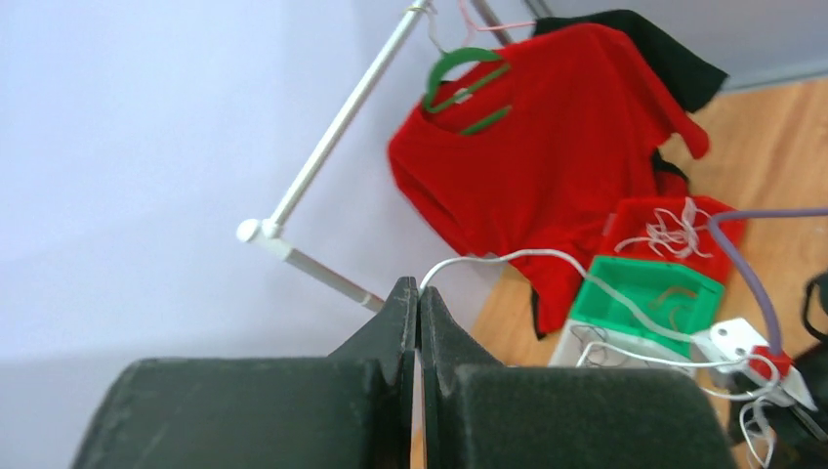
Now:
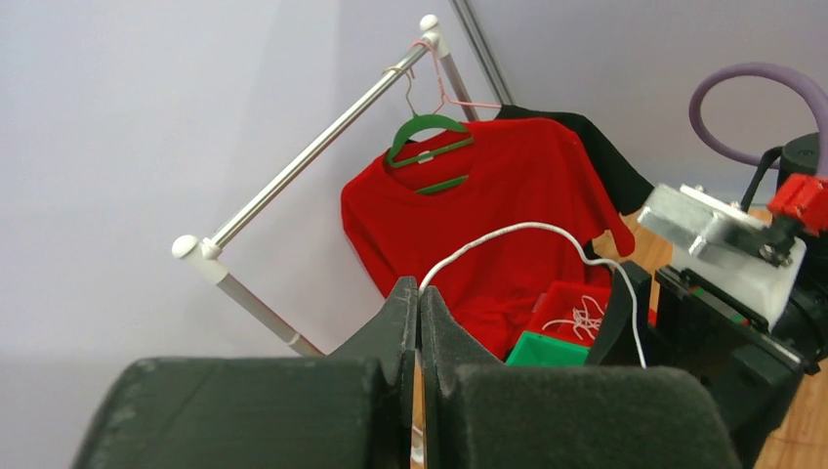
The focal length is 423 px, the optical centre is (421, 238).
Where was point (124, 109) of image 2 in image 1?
[171, 112]
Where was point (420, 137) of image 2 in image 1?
[453, 75]
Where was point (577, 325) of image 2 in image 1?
[654, 241]
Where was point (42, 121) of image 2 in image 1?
[107, 140]
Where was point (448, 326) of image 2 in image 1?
on the gripper
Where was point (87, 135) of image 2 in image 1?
[146, 144]
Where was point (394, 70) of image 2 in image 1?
[413, 10]
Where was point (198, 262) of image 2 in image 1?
[264, 242]
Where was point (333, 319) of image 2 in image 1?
[403, 273]
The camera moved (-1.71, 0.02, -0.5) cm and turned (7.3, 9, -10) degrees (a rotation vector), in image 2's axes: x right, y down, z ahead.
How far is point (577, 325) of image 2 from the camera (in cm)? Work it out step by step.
Same point in image 1: (654, 241)
Lens distortion: small
With the camera's turn undone = (654, 241) rotated by (-7.3, -9, 10) degrees = (568, 326)
Disparity in x = 568 - 577 = -9 px, too small to triangulate
Depth by eye: about 74.8 cm
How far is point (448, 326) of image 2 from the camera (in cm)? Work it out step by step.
Same point in image 1: it moves with the camera, so can't triangulate
Depth by eye: about 10.0 cm
